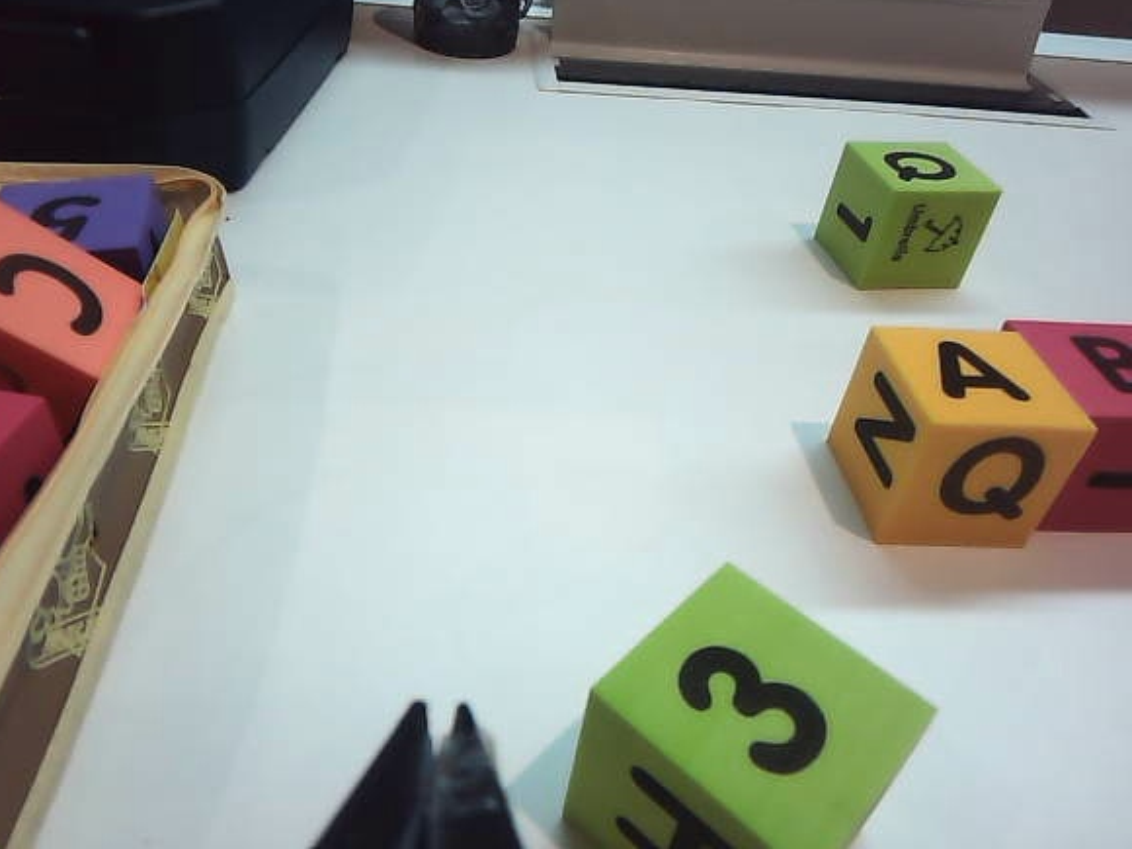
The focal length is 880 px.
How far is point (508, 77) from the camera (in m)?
0.594
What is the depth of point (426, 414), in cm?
31.5
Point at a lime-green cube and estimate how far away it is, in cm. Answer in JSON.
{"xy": [744, 734], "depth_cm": 17.0}
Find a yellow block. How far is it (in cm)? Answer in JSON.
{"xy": [961, 432], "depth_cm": 25.5}
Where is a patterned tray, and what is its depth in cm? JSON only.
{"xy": [57, 559], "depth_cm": 19.5}
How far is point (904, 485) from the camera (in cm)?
26.8
